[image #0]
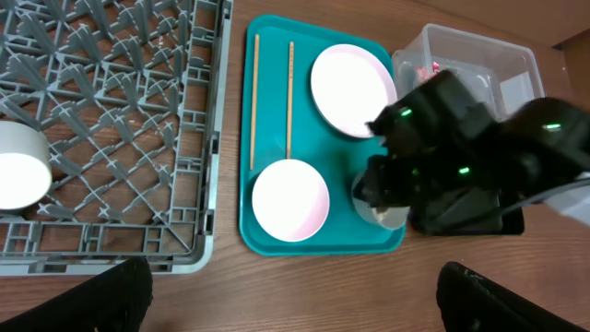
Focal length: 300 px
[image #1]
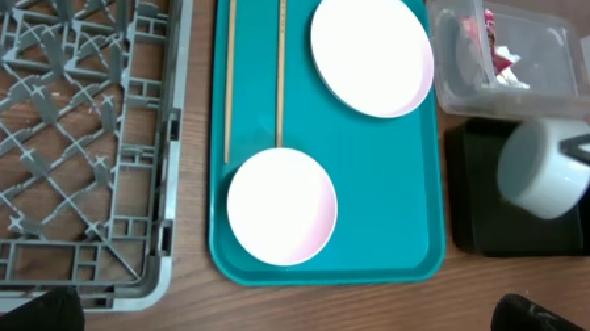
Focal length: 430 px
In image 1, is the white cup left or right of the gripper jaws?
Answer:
right
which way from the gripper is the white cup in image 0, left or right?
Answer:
left
